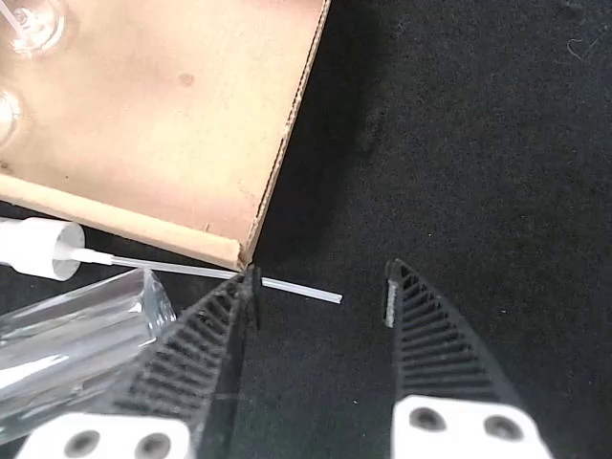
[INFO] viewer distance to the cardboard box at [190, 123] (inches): 8
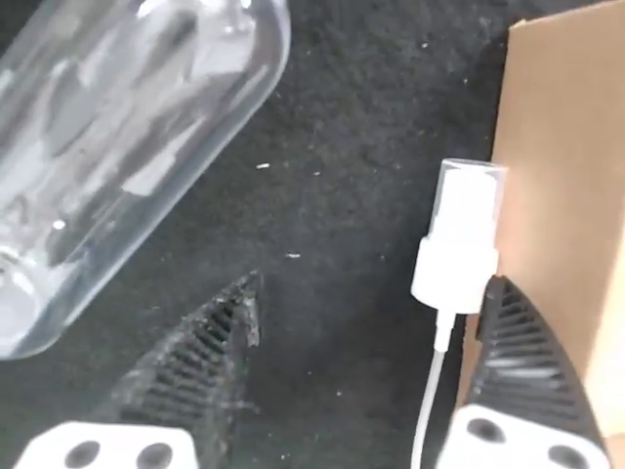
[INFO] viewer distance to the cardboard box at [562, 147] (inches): 4
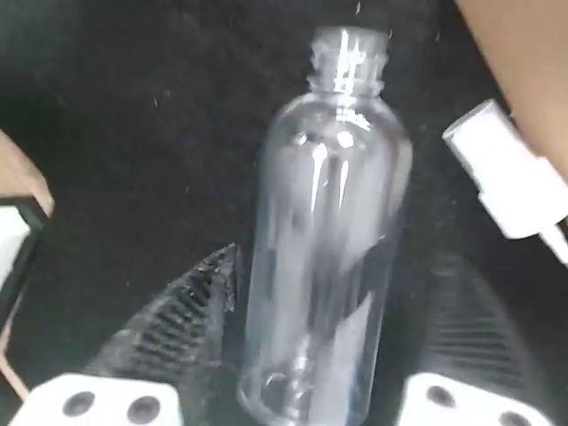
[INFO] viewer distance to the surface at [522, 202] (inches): 5
